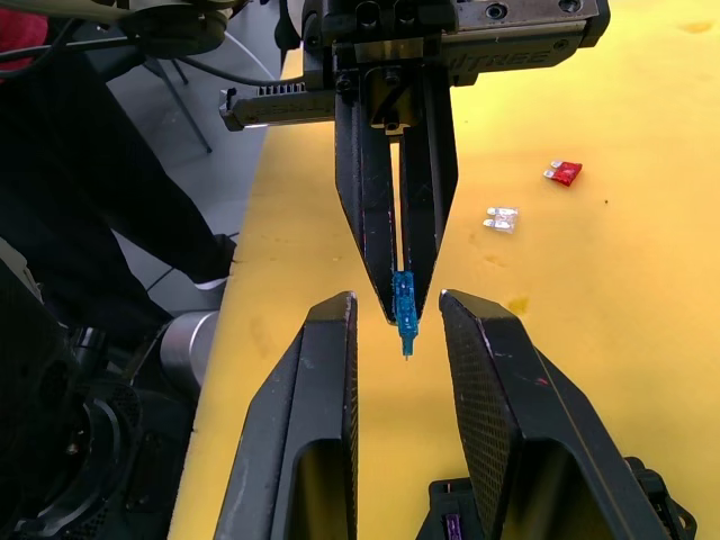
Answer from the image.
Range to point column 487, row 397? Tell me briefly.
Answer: I'd estimate 70 mm.
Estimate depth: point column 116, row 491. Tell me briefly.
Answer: About 293 mm.
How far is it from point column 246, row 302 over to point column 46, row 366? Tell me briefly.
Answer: Best guess: 112 mm.
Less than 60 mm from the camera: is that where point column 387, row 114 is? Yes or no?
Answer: no
